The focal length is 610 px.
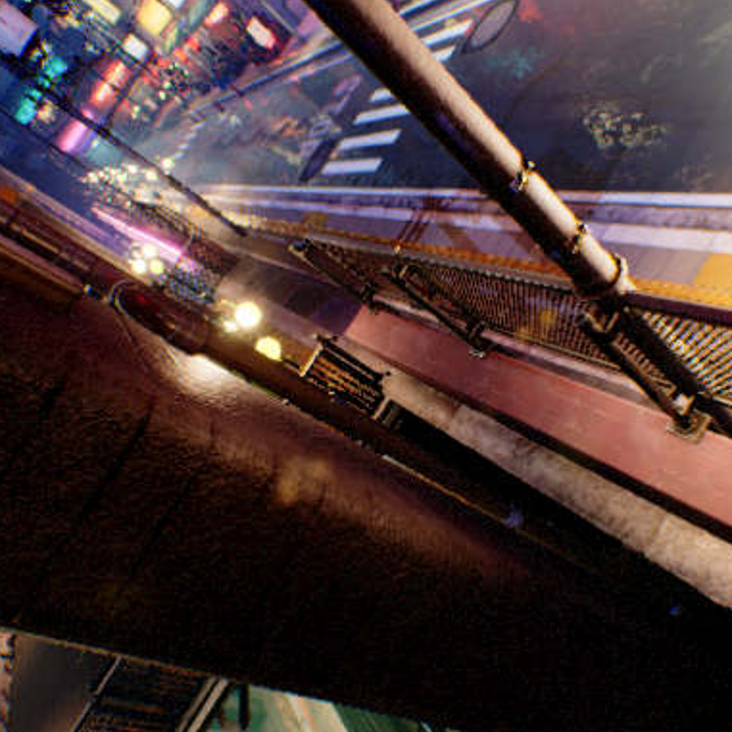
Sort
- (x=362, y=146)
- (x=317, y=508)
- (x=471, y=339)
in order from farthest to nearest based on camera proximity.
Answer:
(x=362, y=146) → (x=471, y=339) → (x=317, y=508)

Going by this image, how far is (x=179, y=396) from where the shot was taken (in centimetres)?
364

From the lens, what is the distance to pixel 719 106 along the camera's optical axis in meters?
6.66

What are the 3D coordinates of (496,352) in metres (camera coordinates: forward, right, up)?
(5.59, 1.23, 0.12)

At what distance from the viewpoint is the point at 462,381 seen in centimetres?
573

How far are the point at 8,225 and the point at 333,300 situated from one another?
6752 millimetres

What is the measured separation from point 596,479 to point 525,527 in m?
1.94

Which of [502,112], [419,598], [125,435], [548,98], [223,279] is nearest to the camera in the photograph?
[125,435]

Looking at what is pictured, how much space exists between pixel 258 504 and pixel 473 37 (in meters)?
12.8

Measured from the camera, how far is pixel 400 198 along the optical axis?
12.0 meters

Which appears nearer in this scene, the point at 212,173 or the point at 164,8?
the point at 212,173

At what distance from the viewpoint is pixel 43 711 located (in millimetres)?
11563

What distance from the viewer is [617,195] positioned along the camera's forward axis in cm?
724

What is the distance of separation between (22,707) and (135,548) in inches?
467

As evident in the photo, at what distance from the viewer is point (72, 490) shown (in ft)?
10.6

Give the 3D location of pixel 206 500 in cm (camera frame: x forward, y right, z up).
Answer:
(355, -87, -76)

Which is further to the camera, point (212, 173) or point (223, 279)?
point (212, 173)

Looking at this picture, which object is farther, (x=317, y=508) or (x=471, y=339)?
(x=471, y=339)

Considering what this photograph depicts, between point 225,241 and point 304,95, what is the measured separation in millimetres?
6840

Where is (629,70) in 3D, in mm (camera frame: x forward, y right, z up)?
(8354, 3694, 4103)

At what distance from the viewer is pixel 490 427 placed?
20.5 feet

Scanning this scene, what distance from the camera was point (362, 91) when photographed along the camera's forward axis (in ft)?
57.5

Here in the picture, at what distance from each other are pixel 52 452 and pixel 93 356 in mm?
526
